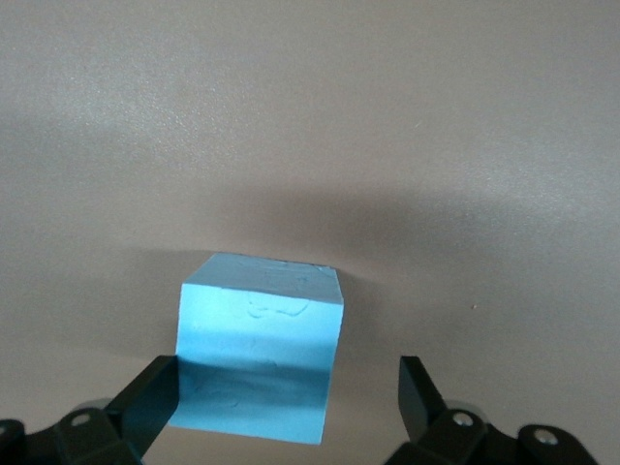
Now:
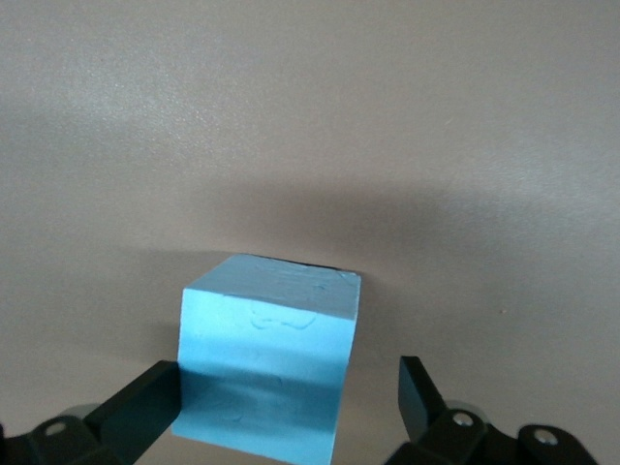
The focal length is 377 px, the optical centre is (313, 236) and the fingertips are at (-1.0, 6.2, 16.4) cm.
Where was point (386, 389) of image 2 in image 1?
[362, 381]
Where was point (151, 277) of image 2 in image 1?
[134, 276]
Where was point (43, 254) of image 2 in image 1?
[28, 254]
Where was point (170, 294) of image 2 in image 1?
[154, 292]
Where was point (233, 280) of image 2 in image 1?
[224, 275]
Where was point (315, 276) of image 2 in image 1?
[295, 270]
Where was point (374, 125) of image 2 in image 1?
[346, 128]
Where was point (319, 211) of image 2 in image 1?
[295, 211]
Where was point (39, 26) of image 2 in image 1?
[23, 36]
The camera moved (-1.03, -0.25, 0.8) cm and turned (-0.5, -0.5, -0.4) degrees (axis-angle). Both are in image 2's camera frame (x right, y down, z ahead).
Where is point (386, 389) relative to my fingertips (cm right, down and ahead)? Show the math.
In image 1: (362, 381)
Lens distortion: small
With the camera's turn undone = (362, 381) rotated by (0.5, 0.5, 0.4) degrees = (364, 378)
Disparity in x = 364 - 386 = -22 px
Pixels from centre = 364 - 313 = 51 px
Depth = (focal length * move right - pixels from centre * move ahead) / disparity = (377 * (-1.03) - 51 * 0.8) / (-22) = (-388.31 - 40.8) / (-22) = -429.11 / (-22) = 19.5 cm
Right of the camera = (x - centre x) * depth / focal length = (386 - 313) * 19.5 / 377 = 3.8 cm
Down from the camera = (y - centre y) * depth / focal length = (389 - 236) * 19.5 / 377 = 7.9 cm
Offset = (right, down, depth) - fingertips = (3.8, 7.9, 19.5) - (-1.0, 6.2, 16.4) = (4.8, 1.7, 3.1) cm
If I closed now, would that point be between the fingertips? no
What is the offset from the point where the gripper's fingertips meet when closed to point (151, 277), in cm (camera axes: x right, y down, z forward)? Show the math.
In image 1: (134, 276)
Lens distortion: small
With the camera's turn undone = (134, 276) rotated by (0.5, 0.5, 0.4) degrees = (138, 271)
Disparity in x = 138 - 151 = -13 px
Pixels from centre = 138 - 313 = -175 px
Depth = (focal length * move right - pixels from centre * move ahead) / disparity = (377 * (-1.03) - (-175) * 0.8) / (-13) = (-388.31 - (-140)) / (-13) = -248.31 / (-13) = 19.1 cm
Right of the camera = (x - centre x) * depth / focal length = (151 - 313) * 19.1 / 377 = -8.2 cm
Down from the camera = (y - centre y) * depth / focal length = (277 - 236) * 19.1 / 377 = 2.1 cm
Offset = (right, down, depth) - fingertips = (-8.2, 2.1, 19.1) - (-1.0, 6.2, 16.4) = (-7.2, -4.1, 2.7) cm
If I closed now, would that point be between the fingertips? no
